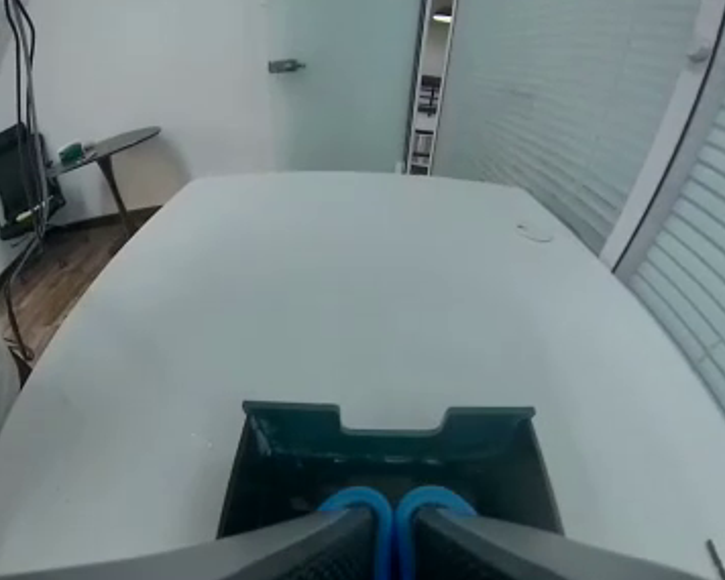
Measured from the camera, is the white table located at (349, 273) farther than point (271, 119)? Write 1 for yes and 0 for no.
Answer:
0
Does the open dark box located at (387, 448) lie beyond 7cm of the camera? Write 1 for yes and 0 for no.
Answer:
1
the depth at point (300, 306)? No need to be exact.
Answer:
~24cm
What's the z-distance of point (451, 383) from the camera? No need to be exact.
Answer:
~18cm
